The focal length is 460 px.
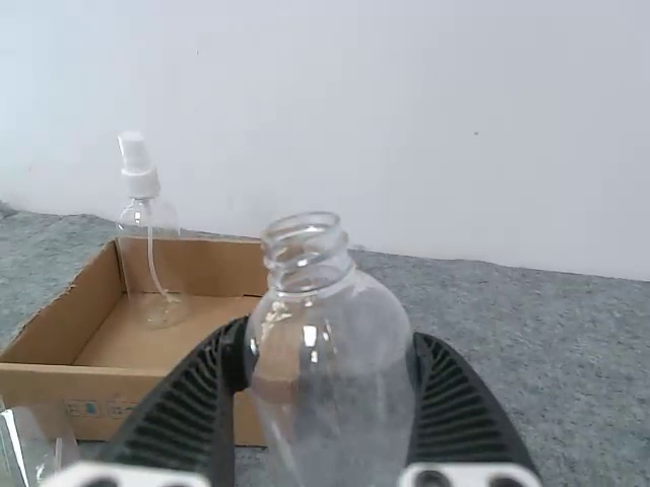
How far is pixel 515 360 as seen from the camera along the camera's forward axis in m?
0.391

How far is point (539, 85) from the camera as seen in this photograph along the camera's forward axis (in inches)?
17.57

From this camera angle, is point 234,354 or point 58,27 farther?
point 58,27

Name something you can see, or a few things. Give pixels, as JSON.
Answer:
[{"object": "clear bottle", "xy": [310, 275]}]

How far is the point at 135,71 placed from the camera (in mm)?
490

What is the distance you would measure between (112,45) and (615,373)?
1.882ft

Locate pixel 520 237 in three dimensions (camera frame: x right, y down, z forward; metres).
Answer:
(0.214, -0.008, 0.528)

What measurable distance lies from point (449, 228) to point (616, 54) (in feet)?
0.755

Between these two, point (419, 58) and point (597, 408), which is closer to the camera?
point (597, 408)

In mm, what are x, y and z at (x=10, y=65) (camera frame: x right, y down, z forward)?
(-363, -201, 511)

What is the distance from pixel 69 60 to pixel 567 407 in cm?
58.4

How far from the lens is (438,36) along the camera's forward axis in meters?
0.430

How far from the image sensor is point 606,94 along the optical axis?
1.450ft

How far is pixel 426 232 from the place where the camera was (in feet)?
1.765

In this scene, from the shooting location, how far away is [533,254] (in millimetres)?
535

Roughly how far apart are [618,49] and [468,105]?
137 mm

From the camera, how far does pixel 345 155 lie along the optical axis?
50.2 centimetres

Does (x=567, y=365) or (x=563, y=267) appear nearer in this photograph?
(x=567, y=365)
